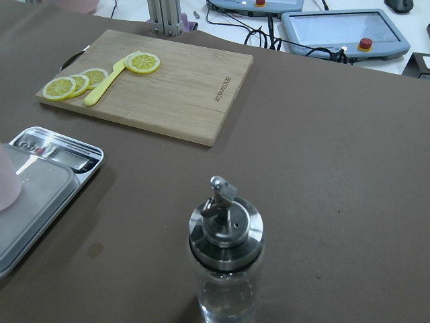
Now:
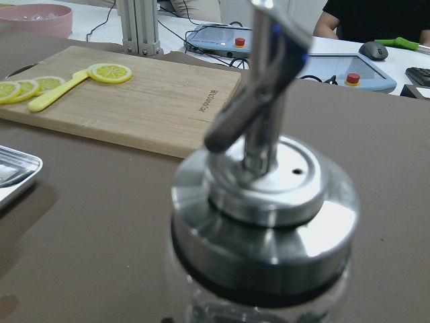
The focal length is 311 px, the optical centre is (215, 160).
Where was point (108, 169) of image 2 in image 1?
[147, 154]
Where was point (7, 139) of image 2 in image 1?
[73, 128]
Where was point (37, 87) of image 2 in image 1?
[88, 81]
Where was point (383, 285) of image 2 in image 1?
[331, 243]
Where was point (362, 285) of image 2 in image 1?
[316, 243]
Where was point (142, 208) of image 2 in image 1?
[172, 186]
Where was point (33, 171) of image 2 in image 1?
[98, 160]
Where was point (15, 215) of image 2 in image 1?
[91, 190]
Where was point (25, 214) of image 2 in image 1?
[97, 190]
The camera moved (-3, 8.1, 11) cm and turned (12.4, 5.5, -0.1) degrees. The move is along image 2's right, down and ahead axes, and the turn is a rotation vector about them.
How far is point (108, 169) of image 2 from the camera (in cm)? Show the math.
Match in image 1: (147, 154)
Lens distortion: small
Corrected for the turn = (147, 154) rotated by (-12.4, -5.5, 0.1) degrees = (113, 223)
Parallax in y = 223 − 169 = 54 px
Pixels from centre = 223 − 160 = 63 px
Depth = (focal length × move down − pixels from centre × move ahead) ÷ parallax = (311 × 8.1 − 63 × 11) ÷ 54 = (2519.1 − 693) ÷ 54 = 1826.1 ÷ 54 = 33.8 cm
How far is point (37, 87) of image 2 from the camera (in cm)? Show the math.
Match in image 1: (88, 81)
Lens distortion: small
Corrected for the turn = (88, 81) rotated by (-12.4, -5.5, 0.1) degrees = (56, 148)
Parallax in y = 148 − 87 = 61 px
Pixels from centre = 148 − 160 = -12 px
Depth = (focal length × move down − pixels from centre × move ahead) ÷ parallax = (311 × 8.1 − (-12) × 11) ÷ 61 = (2519.1 − (-132)) ÷ 61 = 2651.1 ÷ 61 = 43.5 cm
